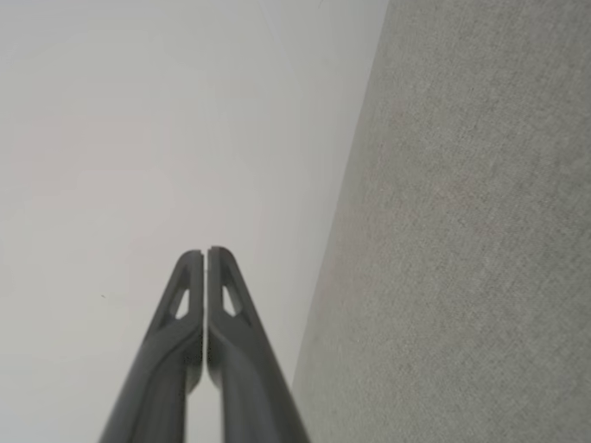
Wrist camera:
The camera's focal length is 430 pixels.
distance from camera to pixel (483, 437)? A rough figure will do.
I'd say 0.24 m.
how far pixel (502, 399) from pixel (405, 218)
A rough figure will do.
The distance is about 0.12 m.
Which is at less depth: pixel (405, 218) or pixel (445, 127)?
Pixel (445, 127), it seems.
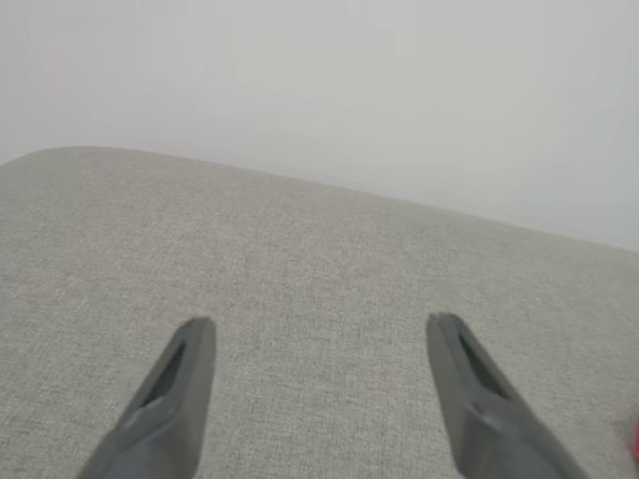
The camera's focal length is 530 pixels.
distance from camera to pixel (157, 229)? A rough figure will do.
I'd say 0.38 m.
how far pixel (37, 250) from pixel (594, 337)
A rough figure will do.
The distance is about 0.36 m.
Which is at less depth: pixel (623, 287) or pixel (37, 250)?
Pixel (37, 250), it seems.
